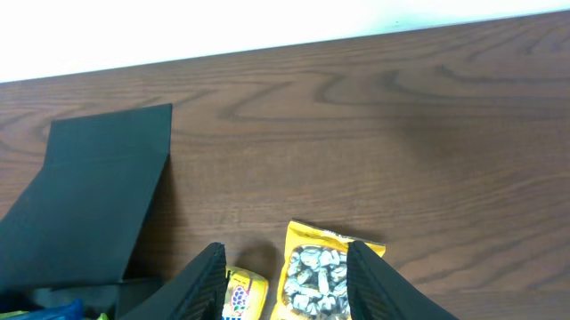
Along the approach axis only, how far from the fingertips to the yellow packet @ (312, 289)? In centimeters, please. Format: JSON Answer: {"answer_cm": 14.8}
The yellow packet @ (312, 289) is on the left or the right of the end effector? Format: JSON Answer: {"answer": "right"}
